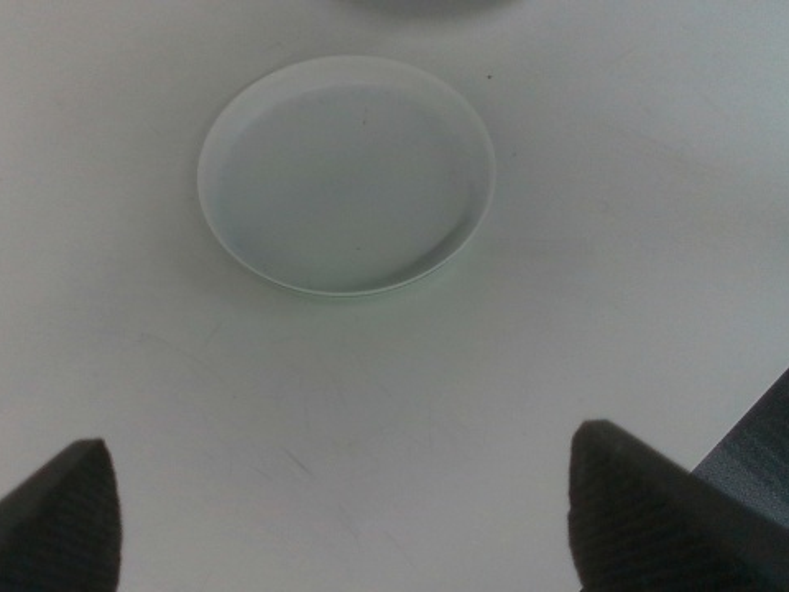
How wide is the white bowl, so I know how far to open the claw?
About 19.3 cm, judging by the image.
